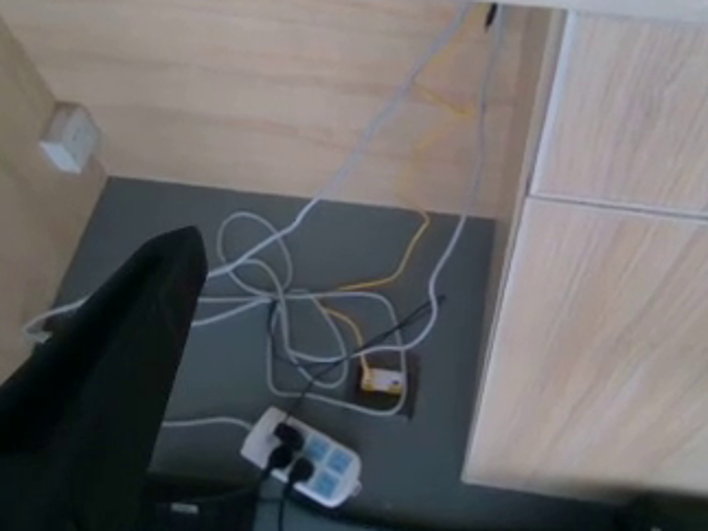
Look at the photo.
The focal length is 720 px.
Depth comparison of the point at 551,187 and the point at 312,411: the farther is the point at 312,411.
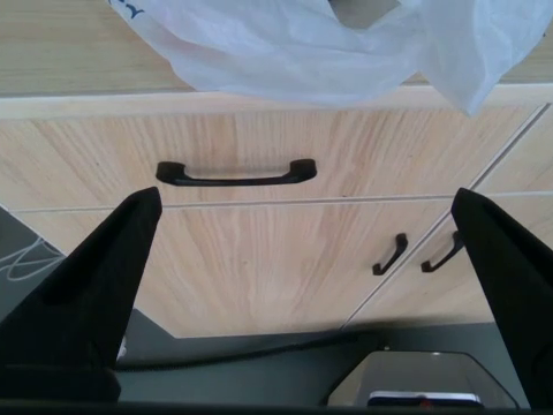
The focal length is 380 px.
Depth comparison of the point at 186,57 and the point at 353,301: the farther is the point at 353,301.
